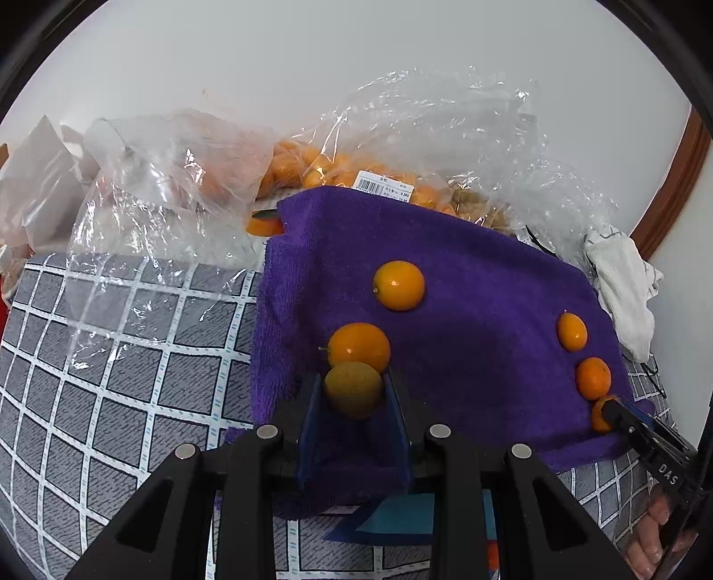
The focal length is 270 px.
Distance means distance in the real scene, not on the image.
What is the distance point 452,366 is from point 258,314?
4.93 inches

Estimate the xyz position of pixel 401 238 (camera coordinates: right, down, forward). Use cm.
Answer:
(4.2, -6.0, 22.3)

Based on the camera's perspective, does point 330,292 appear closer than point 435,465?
No

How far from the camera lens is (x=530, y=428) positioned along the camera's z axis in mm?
153

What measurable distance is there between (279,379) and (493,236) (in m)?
0.232

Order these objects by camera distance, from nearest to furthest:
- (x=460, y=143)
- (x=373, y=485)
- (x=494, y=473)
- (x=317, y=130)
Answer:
1. (x=494, y=473)
2. (x=373, y=485)
3. (x=317, y=130)
4. (x=460, y=143)

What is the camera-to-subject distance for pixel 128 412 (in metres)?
0.109

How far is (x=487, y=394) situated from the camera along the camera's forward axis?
164 millimetres

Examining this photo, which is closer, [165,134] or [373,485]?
[373,485]

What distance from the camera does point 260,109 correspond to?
0.258 meters

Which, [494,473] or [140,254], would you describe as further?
[140,254]

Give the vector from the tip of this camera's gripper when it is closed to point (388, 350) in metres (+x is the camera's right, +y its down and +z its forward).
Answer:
(0.019, -0.014, 0.012)

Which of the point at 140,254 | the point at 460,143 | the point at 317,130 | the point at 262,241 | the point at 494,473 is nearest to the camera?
the point at 494,473

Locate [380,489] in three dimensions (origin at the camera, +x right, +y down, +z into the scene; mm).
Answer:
(11, 69, 90)

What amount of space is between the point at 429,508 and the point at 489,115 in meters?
0.393

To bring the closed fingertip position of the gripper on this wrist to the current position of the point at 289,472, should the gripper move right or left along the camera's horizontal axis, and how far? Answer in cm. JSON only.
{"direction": "left", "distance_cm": 1.7}

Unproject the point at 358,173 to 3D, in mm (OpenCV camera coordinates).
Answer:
(7, -137, 250)

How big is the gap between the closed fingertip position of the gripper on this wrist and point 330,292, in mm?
65

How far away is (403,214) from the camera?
0.218 m

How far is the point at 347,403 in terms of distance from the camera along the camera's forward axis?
0.109 metres

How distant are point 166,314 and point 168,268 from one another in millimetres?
37

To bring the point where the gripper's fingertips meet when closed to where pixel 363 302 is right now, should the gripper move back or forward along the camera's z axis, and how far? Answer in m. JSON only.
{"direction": "forward", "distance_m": 0.053}

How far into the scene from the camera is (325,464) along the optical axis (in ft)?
0.310

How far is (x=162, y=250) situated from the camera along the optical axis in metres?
0.163

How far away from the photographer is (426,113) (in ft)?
0.785

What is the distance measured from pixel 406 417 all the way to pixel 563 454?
0.129 m
